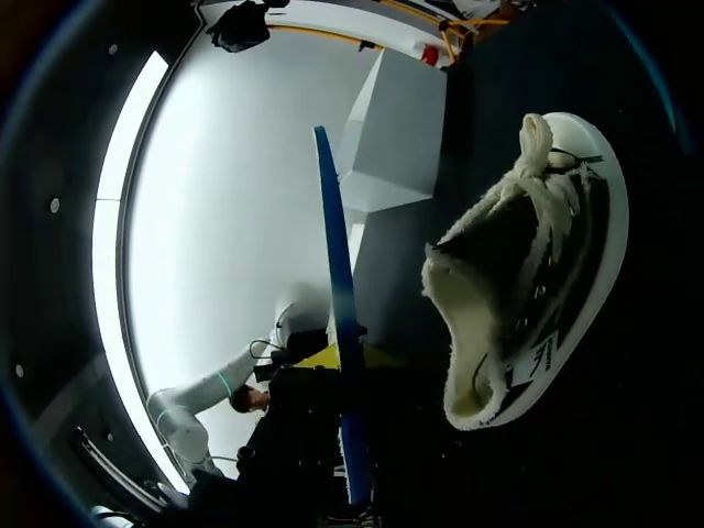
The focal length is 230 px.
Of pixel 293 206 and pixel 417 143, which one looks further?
pixel 293 206

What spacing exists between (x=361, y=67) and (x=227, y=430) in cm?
327.8

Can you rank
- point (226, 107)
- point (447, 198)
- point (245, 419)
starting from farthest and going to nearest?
1. point (245, 419)
2. point (226, 107)
3. point (447, 198)

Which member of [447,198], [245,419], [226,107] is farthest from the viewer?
[245,419]

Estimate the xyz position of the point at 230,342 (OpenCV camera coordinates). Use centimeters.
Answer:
(-98.0, 65.3, 159.5)

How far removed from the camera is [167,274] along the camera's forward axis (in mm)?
1412

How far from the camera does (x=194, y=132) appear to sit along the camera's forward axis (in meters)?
1.258

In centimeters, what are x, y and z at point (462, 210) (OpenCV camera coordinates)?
(14.4, -6.7, 27.8)

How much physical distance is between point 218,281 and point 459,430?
1728mm

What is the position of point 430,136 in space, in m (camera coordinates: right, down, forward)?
(0.133, -0.214, 0.344)

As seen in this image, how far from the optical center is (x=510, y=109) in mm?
186

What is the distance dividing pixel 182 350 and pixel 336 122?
224.1 cm

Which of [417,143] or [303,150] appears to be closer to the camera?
[417,143]

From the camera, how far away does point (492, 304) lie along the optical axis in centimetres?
8.6

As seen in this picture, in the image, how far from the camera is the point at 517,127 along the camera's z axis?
7.07 inches

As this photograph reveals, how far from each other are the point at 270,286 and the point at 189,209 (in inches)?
33.60

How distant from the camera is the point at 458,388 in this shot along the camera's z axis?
0.525 ft

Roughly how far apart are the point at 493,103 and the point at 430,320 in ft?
1.040

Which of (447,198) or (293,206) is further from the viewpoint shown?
(293,206)

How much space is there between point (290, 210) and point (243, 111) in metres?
0.871

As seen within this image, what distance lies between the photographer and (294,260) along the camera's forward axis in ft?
5.239

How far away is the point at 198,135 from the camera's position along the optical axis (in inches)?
50.15

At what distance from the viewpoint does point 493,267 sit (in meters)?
0.093
